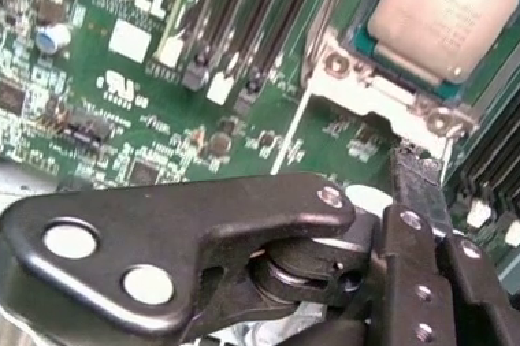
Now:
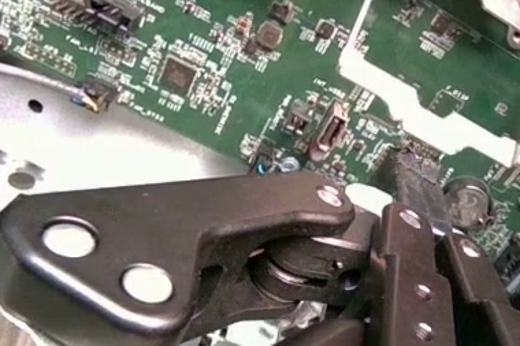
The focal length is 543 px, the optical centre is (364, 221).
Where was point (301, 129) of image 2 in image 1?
hidden
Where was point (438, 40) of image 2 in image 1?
[363, 147]
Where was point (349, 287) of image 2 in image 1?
moved
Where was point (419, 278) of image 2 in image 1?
on the gripper
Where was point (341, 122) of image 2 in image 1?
hidden
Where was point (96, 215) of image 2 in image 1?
on the gripper
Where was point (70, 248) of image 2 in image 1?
on the gripper
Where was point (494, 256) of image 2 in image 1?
hidden
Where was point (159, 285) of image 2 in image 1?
on the gripper
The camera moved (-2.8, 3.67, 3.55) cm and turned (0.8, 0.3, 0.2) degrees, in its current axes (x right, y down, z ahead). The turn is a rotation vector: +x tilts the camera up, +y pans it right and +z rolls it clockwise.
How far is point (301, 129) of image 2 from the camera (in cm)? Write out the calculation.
Same point in image 1: hidden, so can't triangulate
Estimated depth ~ 20.9 cm
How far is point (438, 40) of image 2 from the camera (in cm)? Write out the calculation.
Same point in image 1: (363, 147)
Lens distortion: small
Corrected for the turn = (363, 147) rotated by (-0.8, -0.3, -0.2) degrees = (360, 155)
Parallax in y = 155 - 40 = 115 px
Pixels from centre = 155 - 221 = -66 px
Depth = (focal length * move down - pixels from centre * move ahead) / parallax = (543 * 3.67 - (-66) * 3.55) / 115 = (1992.81 - (-234.3)) / 115 = 2227.11 / 115 = 19.4 cm
